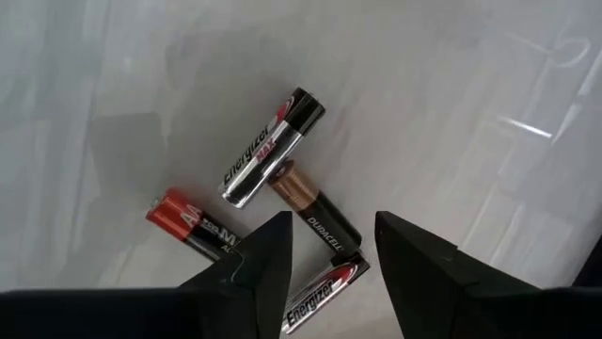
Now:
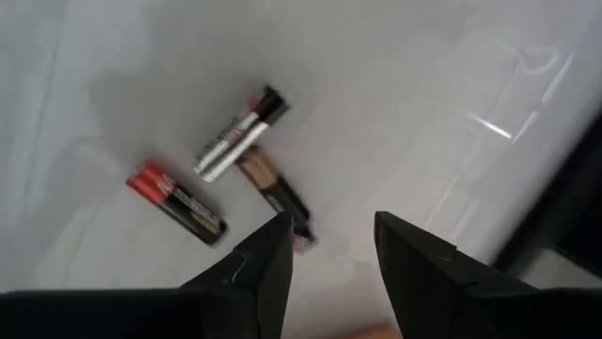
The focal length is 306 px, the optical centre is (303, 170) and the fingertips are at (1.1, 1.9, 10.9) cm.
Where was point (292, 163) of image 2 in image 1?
[331, 179]
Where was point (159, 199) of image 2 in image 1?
[184, 232]
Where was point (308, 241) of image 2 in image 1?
[358, 268]
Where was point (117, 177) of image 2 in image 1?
[140, 215]
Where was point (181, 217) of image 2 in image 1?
[211, 253]
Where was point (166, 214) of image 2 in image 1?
[194, 249]
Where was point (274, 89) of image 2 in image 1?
[306, 91]
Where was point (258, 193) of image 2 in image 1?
[296, 215]
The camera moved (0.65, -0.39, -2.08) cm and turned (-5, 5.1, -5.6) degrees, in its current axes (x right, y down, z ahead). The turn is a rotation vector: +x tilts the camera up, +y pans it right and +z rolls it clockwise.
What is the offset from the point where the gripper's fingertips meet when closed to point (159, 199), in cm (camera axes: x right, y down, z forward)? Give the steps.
Match in image 1: (184, 232)
Lens distortion: small
With the camera's turn undone = (184, 232) rotated by (5, -5.1, 5.6) degrees = (149, 193)
Disparity in x = 149 - 159 = -10 px
Pixels from centre = 149 - 303 = -154 px
Depth = (focal length * move right - pixels from centre * move ahead) / disparity = (306 * 0.65 - (-154) * (-2.08)) / (-10) = (198.9 - 320.32) / (-10) = -121.42 / (-10) = 12.1 cm
Right of the camera = (x - centre x) * depth / focal length = (159 - 303) * 12.1 / 306 = -5.7 cm
Down from the camera = (y - centre y) * depth / focal length = (199 - 170) * 12.1 / 306 = 1.1 cm
From the fingertips = (right, down, depth) - fingertips = (-5.7, 1.1, 12.1) - (1.1, 1.9, 10.9) = (-6.8, -0.8, 1.2) cm
Would closing now pinch that exact spot? no
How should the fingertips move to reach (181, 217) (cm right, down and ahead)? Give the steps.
Match in image 1: (211, 253)
Lens distortion: small
With the camera's turn undone = (211, 253) rotated by (5, -5.1, 5.6) degrees = (176, 216)
Disparity in x = 176 - 181 = -5 px, too small to triangulate
Depth ~ 13.4 cm
Right of the camera = (x - centre x) * depth / focal length = (181 - 303) * 13.4 / 306 = -5.3 cm
Down from the camera = (y - centre y) * depth / focal length = (217 - 170) * 13.4 / 306 = 2.1 cm
From the fingertips = (right, down, depth) - fingertips = (-5.3, 2.1, 13.4) - (1.1, 1.9, 10.9) = (-6.4, 0.2, 2.5) cm
Would closing now pinch that exact spot? no
